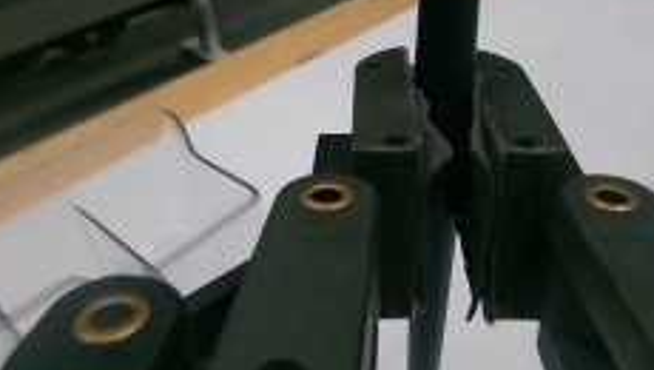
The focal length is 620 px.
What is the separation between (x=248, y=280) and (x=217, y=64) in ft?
1.65

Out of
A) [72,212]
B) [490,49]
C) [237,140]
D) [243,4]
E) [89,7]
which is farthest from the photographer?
[243,4]

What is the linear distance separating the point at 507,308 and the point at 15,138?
192.6 cm

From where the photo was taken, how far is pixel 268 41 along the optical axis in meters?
0.57

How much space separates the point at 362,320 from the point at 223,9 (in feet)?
7.85

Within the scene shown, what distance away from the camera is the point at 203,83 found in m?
0.52

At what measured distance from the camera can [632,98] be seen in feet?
1.30

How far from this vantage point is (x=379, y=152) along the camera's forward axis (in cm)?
7.9

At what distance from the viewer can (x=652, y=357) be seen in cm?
5.3

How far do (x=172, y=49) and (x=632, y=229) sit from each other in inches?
86.63

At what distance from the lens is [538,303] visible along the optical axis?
86mm

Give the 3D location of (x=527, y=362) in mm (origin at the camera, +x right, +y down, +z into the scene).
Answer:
(83, 73, 255)

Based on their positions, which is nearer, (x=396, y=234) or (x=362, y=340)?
(x=362, y=340)

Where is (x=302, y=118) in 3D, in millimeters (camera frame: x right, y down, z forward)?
(-16, -46, 425)

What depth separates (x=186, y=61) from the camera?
2.06 metres

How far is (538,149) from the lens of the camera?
7.9 centimetres

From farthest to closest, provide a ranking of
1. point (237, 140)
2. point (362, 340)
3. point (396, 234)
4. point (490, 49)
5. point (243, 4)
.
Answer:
point (243, 4) > point (490, 49) > point (237, 140) > point (396, 234) > point (362, 340)

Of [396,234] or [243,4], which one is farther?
[243,4]

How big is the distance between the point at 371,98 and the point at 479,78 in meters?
0.02

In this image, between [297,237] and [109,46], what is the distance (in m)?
2.32

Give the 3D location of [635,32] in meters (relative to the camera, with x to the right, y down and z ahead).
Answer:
(0.249, -0.122, 0.467)

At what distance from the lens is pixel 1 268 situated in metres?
0.23

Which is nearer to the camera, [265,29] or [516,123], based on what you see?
[516,123]
